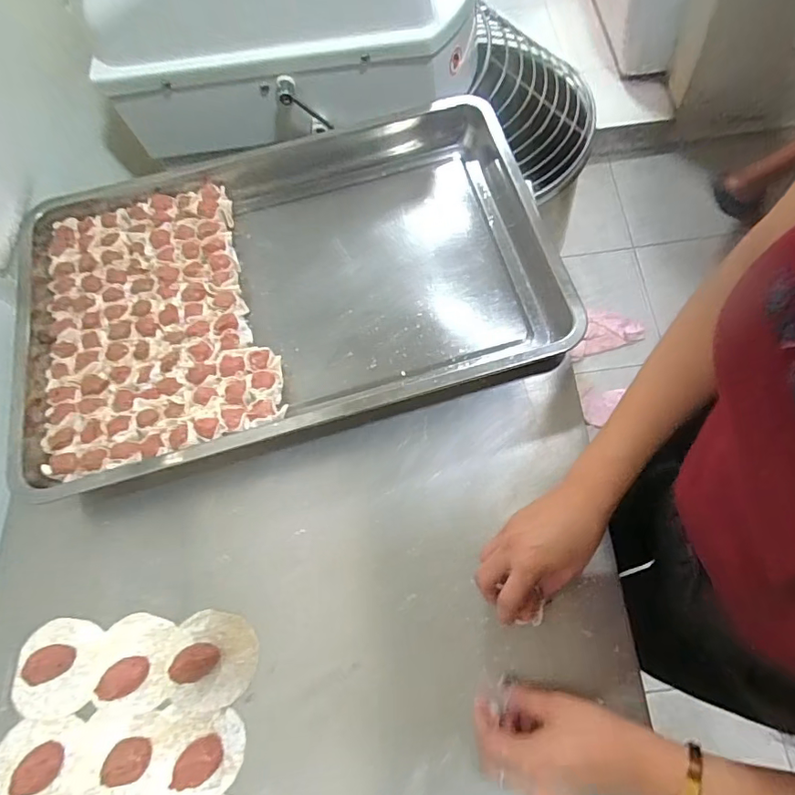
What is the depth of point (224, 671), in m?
0.446
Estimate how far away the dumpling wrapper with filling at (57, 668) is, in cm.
46.6
